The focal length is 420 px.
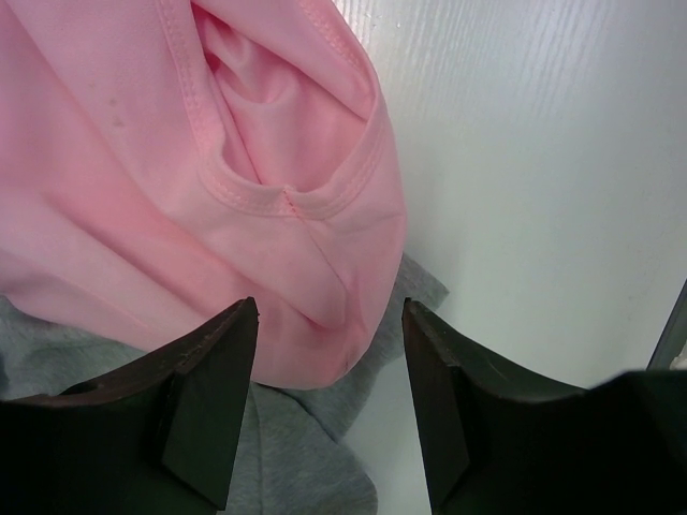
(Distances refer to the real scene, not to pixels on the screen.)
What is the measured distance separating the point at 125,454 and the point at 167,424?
0.014 meters

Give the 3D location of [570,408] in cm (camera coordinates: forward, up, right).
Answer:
(4.4, -1.6, 2.3)

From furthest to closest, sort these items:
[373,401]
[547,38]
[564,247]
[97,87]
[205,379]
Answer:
[373,401], [564,247], [547,38], [97,87], [205,379]

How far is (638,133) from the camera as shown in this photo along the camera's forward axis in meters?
0.210

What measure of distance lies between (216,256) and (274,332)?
0.147 feet

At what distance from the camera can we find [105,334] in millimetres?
204

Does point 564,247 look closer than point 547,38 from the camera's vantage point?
No

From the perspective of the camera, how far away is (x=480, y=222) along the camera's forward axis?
22.4cm

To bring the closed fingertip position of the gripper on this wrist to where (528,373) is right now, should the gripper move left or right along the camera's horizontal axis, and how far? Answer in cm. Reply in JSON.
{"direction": "right", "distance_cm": 4.2}

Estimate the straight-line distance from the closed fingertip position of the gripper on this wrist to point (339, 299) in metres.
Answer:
0.055

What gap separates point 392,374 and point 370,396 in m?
0.019

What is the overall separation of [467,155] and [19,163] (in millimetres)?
229

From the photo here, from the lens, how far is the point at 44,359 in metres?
0.241

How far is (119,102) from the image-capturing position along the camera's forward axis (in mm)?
177

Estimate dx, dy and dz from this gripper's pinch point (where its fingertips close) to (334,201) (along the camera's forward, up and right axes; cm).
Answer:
(2.8, 4.2, 0.1)

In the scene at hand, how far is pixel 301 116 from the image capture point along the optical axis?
0.650ft

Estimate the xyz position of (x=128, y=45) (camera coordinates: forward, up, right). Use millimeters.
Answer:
(173, 89, -91)

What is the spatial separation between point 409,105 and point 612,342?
0.181m

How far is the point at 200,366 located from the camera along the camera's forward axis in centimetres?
9.3

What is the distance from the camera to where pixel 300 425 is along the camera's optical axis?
0.254 meters

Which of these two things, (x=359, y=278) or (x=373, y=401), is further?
(x=373, y=401)

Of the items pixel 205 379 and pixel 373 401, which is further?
pixel 373 401

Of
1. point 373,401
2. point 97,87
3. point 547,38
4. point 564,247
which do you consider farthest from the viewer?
point 373,401

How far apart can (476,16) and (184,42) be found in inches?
5.20

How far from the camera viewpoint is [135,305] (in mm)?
197

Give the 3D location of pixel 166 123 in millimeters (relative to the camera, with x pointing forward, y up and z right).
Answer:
(185, 59, -80)

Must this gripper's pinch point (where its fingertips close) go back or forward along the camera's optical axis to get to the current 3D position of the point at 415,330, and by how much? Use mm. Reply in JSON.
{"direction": "back", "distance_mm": 29}
